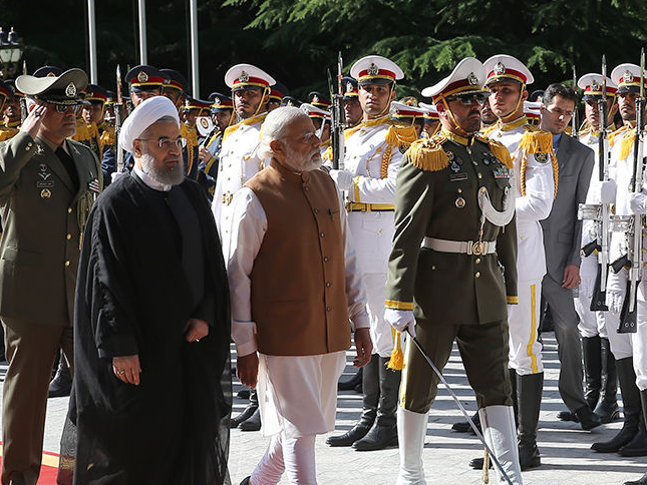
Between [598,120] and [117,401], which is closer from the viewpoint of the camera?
[117,401]

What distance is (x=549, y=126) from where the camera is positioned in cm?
2088

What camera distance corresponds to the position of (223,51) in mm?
67794

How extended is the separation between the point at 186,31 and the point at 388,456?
165 ft

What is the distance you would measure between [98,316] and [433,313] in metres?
2.42

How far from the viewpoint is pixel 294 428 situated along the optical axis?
13.1 meters

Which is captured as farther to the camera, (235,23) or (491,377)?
(235,23)

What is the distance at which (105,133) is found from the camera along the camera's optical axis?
2815 cm

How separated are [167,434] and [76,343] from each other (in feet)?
1.94

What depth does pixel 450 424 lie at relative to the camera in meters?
19.7

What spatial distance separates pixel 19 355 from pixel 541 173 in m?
3.58

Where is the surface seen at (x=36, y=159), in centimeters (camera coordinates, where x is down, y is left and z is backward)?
(-44, 151, -1593)

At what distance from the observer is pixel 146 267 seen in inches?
498

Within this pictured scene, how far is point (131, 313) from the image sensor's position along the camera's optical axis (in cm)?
1256

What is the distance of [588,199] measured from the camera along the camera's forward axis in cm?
1806

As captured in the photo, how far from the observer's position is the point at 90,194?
16.6 meters

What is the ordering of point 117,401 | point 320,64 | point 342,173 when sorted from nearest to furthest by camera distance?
point 117,401
point 342,173
point 320,64

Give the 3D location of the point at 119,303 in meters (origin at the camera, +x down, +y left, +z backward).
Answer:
(0.25, 0.84, -12.50)

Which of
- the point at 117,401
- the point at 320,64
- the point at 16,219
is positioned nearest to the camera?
the point at 117,401

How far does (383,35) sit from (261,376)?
145 ft

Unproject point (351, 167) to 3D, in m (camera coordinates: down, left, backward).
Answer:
(-0.49, -0.18, -19.80)

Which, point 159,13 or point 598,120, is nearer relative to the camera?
point 598,120

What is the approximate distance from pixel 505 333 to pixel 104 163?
11572 millimetres
